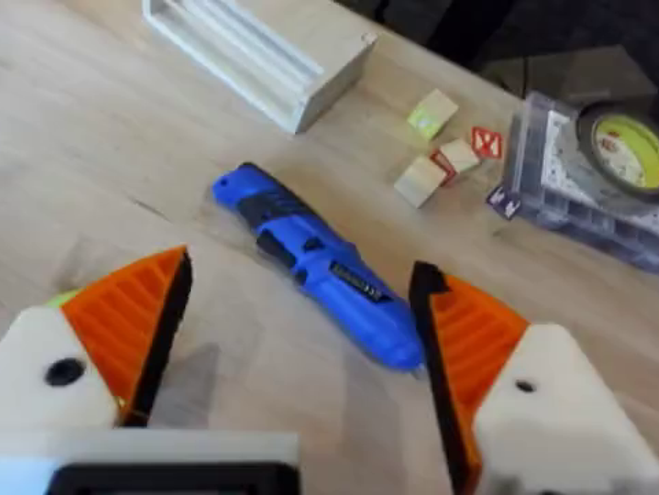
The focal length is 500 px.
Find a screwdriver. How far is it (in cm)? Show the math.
Position in the image: (326, 272)
Edge pixels: (302, 289), (349, 243)
Apparent span = sqrt((349 - 302)**2 + (289 - 243)**2) = 66 px
Real span ~ 4.9 cm
Distance = focal length * real span / apparent span = 500 * 4.9 / 66 = 37.1 cm
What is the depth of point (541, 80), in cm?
174.6
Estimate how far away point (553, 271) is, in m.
0.456
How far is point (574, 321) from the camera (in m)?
0.439
